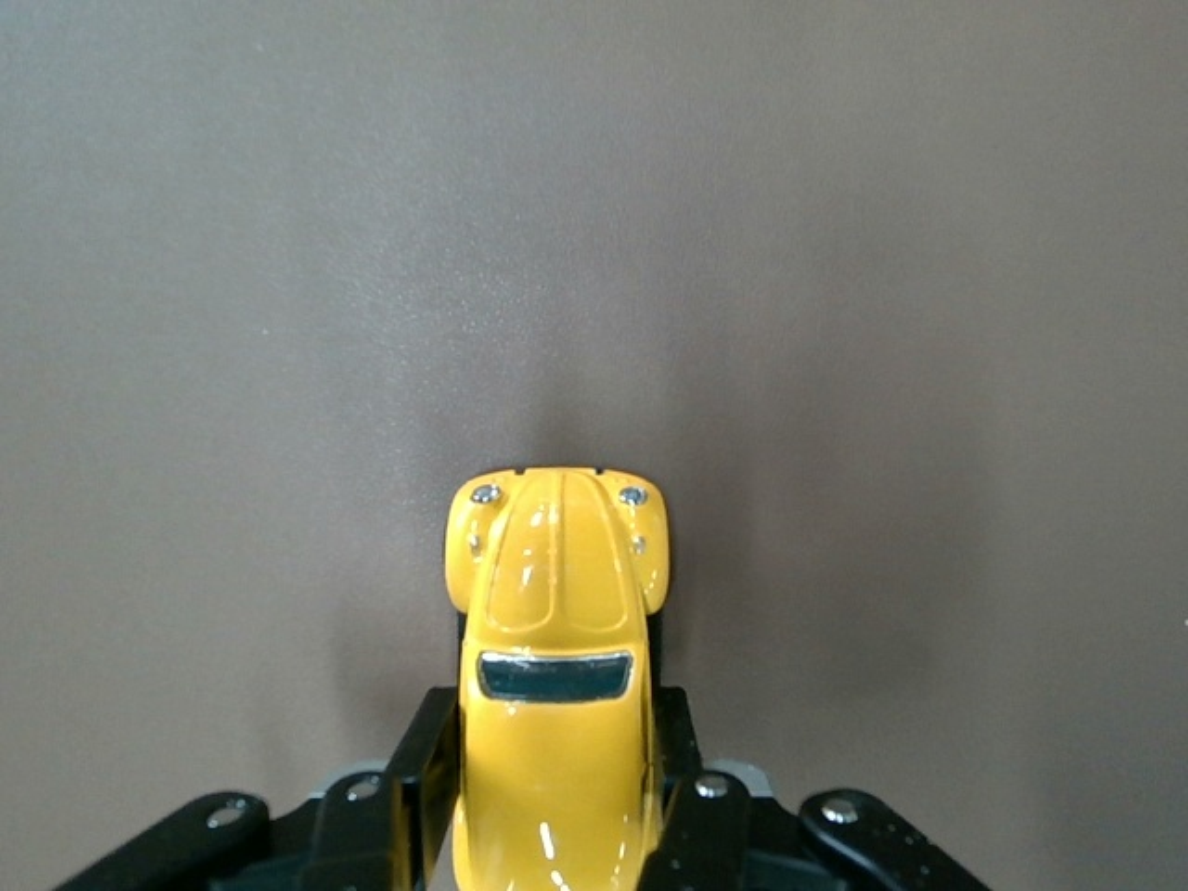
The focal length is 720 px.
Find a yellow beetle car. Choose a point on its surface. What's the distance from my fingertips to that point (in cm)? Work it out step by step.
Where the fingertips would meet: at (554, 725), depth ≈ 16.4 cm
Yellow beetle car: at (554, 548), depth ≈ 13.7 cm
Ahead = object depth - fingertip depth = 13.7 - 16.4 = -2.7 cm
Right of the fingertips ≈ 0.2 cm
Down from the fingertips ≈ -4.4 cm
Distance = sqrt(ahead^2 + right^2 + down^2) = sqrt((-2.7)^2 + 0.2^2 + (-4.4)^2) = 5.2 cm
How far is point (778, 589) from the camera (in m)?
0.165
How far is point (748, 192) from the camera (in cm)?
15.9
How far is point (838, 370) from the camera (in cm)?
16.1
